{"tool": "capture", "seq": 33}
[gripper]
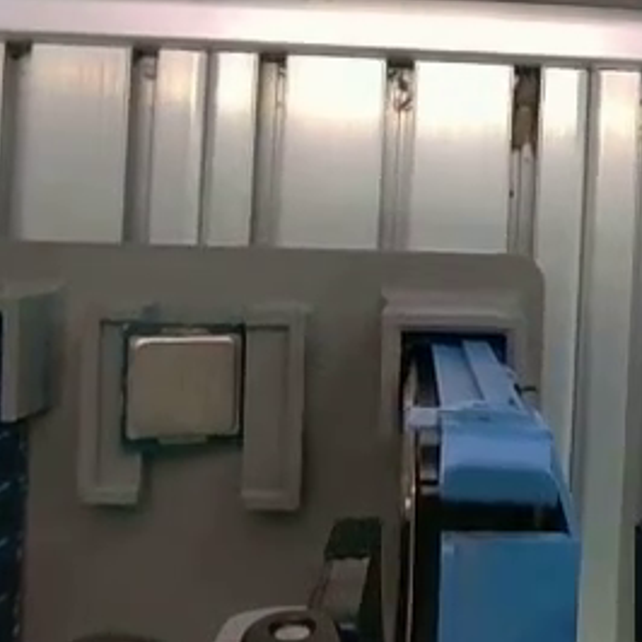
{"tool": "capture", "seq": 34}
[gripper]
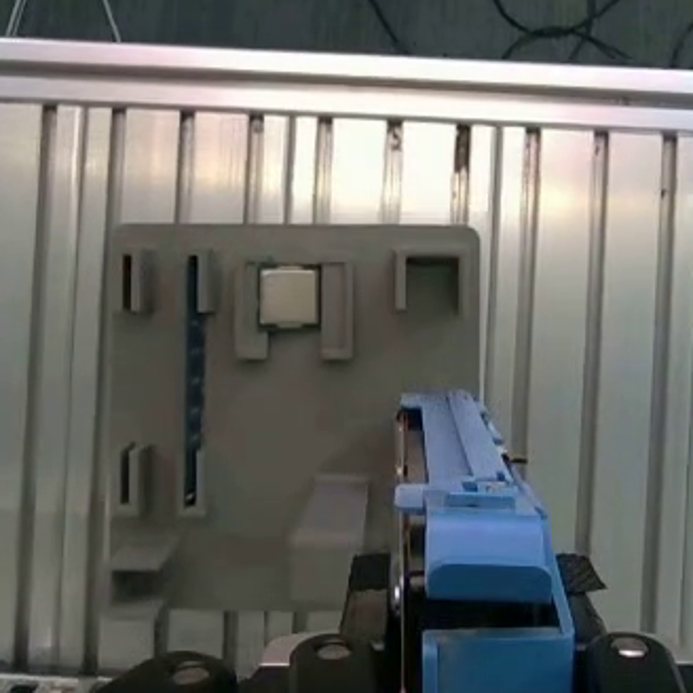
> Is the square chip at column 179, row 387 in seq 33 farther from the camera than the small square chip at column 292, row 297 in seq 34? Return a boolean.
False
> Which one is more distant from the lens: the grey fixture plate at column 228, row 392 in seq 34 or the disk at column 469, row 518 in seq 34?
The grey fixture plate
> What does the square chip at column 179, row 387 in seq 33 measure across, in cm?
3.2 cm
